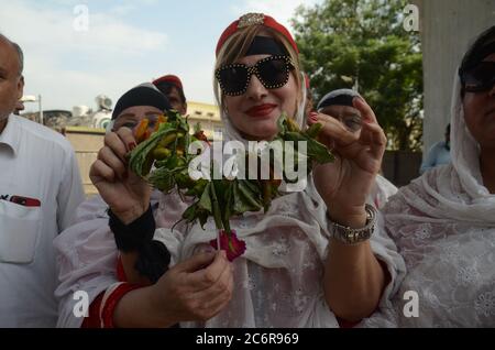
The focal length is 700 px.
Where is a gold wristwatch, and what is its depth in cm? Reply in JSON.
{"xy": [354, 233], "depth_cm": 116.2}
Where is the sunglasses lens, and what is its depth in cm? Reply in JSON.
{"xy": [274, 73], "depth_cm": 128.7}
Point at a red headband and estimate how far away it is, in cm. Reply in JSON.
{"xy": [255, 22], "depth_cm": 132.6}
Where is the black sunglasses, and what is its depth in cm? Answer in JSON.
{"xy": [261, 69], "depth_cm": 127.9}
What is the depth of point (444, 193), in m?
1.354
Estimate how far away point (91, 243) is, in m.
1.294
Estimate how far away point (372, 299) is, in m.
1.233
